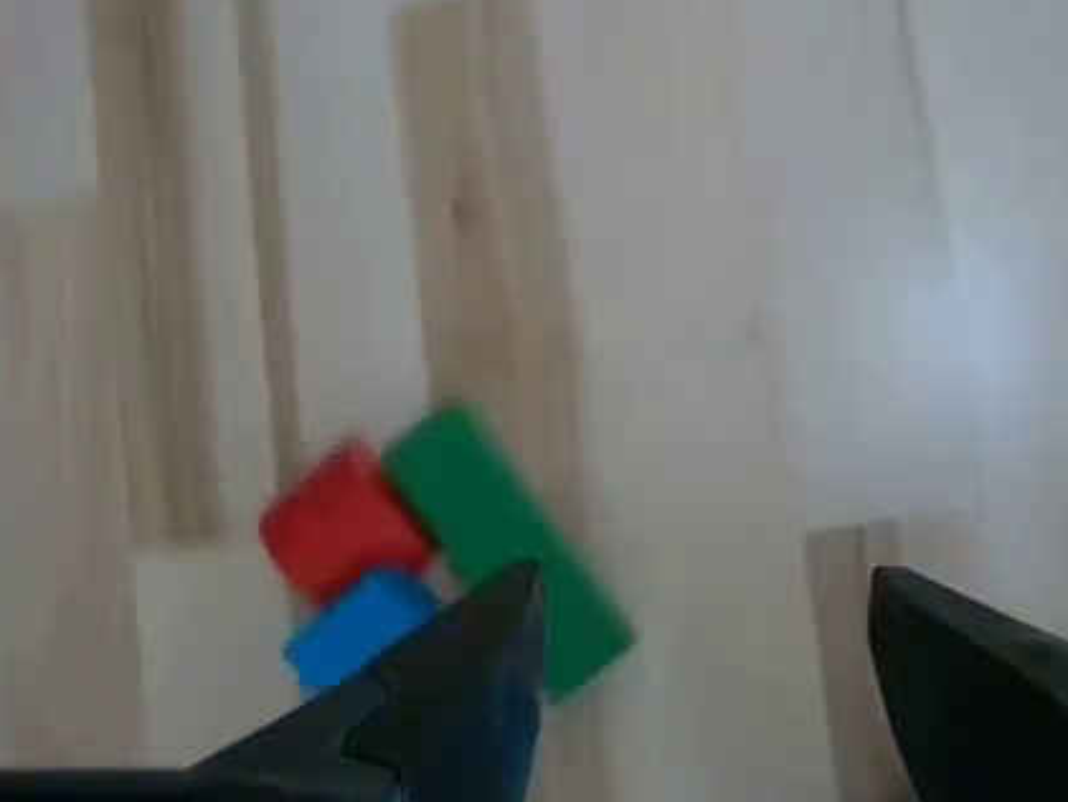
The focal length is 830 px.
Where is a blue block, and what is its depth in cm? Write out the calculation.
Location: (389, 602)
Endpoints: (296, 672), (417, 583)
Apparent size = √((417 - 296)² + (672 - 583)²) = 150 px
Physical size ≈ 3.4 cm
Distance from the camera = focal length × physical size / apparent size = 830 × 3.4 / 150 = 18.8 cm
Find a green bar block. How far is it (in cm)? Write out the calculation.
Location: (447, 465)
Endpoints: (419, 427), (595, 672)
Apparent size = √((595 - 419)² + (672 - 427)²) = 302 px
Physical size ≈ 7.2 cm
Distance from the camera = focal length × physical size / apparent size = 830 × 7.2 / 302 = 19.8 cm
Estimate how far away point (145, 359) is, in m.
0.222
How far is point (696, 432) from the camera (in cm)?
20.6
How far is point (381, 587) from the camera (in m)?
0.189
